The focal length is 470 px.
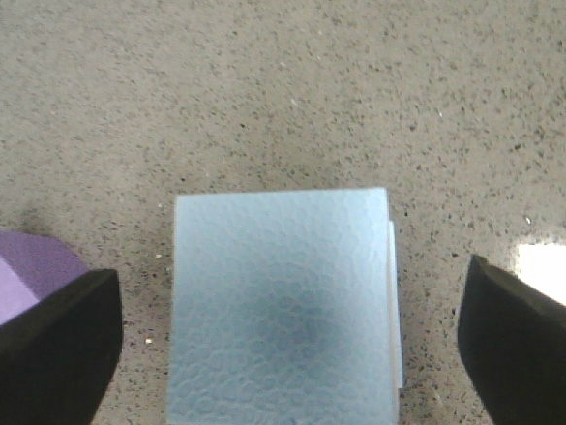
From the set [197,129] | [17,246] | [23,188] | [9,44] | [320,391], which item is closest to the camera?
[320,391]

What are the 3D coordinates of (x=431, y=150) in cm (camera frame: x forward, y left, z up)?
(24.2, -7.6, 3.2)

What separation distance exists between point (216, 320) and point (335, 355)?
32 millimetres

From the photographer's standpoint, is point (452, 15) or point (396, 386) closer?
point (396, 386)

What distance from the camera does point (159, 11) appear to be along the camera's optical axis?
0.297m

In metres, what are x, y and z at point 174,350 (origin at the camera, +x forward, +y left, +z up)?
(0.128, 0.028, -0.036)

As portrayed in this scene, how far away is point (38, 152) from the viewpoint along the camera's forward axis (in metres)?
0.299

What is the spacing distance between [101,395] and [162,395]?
17.4cm

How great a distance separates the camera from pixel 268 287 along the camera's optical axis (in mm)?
124

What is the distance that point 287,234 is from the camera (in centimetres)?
12.6

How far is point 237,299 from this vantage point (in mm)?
126

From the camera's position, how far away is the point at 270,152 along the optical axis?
0.862 feet

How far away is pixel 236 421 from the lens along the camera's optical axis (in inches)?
4.72

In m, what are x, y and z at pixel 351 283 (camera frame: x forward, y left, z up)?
(0.119, -0.017, -0.018)

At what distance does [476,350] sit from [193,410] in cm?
7.1

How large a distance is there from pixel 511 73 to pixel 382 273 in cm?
17.5

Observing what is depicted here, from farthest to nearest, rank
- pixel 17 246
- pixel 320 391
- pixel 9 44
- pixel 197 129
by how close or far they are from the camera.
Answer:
pixel 9 44 → pixel 197 129 → pixel 17 246 → pixel 320 391

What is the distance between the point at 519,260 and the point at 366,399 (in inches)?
5.66

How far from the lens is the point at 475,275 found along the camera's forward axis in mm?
95

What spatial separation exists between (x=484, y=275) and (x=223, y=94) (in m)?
0.215

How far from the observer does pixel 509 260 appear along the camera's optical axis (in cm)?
22.4

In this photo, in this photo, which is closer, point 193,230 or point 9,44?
point 193,230

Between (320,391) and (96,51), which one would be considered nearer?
(320,391)
